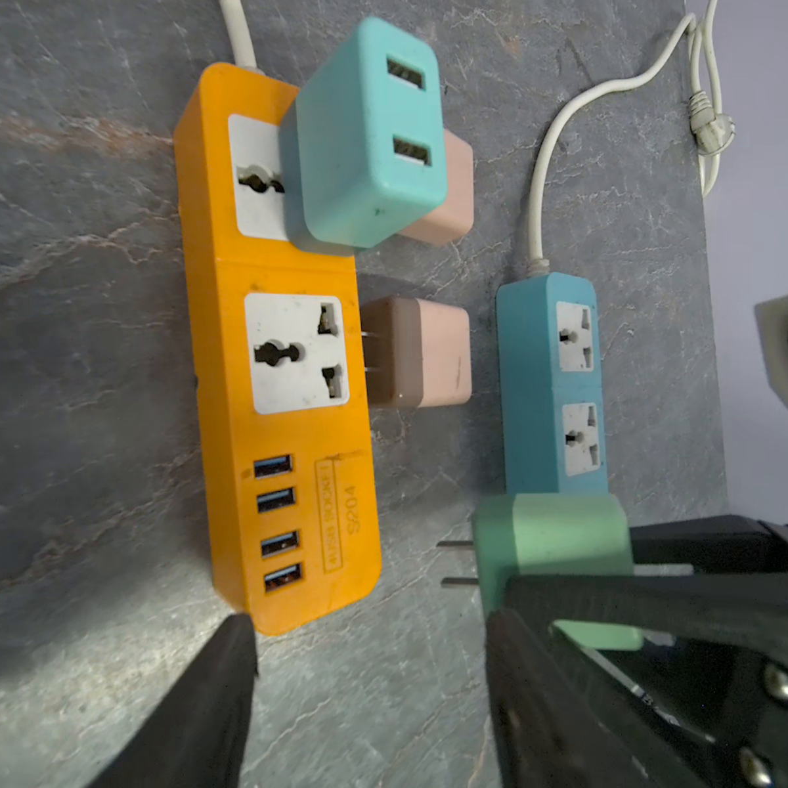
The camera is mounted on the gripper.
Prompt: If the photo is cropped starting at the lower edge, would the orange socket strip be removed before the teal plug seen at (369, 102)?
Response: yes

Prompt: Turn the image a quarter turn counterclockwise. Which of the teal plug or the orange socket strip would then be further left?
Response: the teal plug

